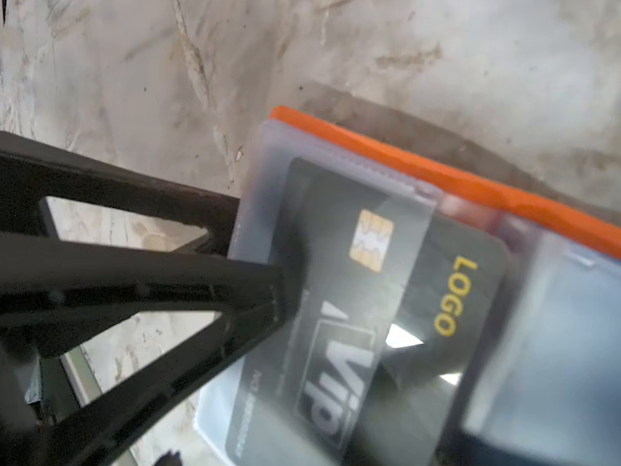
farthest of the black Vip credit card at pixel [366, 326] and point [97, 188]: Point [97, 188].
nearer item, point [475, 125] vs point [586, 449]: Point [586, 449].
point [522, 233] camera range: 8 cm.
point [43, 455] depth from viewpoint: 10 cm.
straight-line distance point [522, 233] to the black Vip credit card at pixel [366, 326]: 4 cm.
